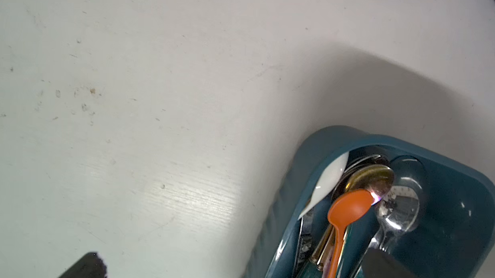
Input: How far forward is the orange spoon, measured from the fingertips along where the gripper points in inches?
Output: roughly 4.3 inches
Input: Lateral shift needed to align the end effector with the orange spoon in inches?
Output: 3.9 inches to the right
